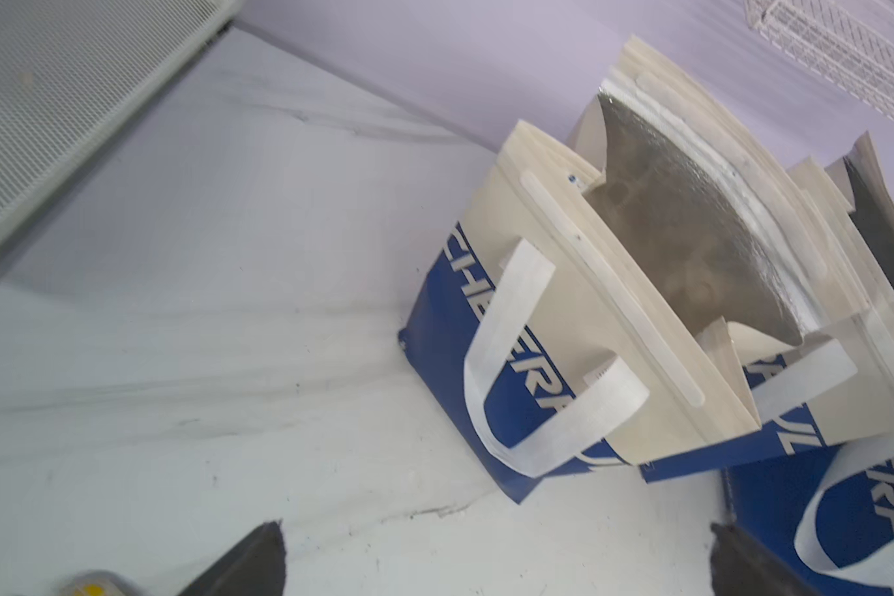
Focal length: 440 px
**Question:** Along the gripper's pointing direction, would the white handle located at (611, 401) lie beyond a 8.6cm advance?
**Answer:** yes

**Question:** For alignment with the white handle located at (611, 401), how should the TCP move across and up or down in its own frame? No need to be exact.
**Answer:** right by 6cm, down by 6cm

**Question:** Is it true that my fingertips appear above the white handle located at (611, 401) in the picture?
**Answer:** no

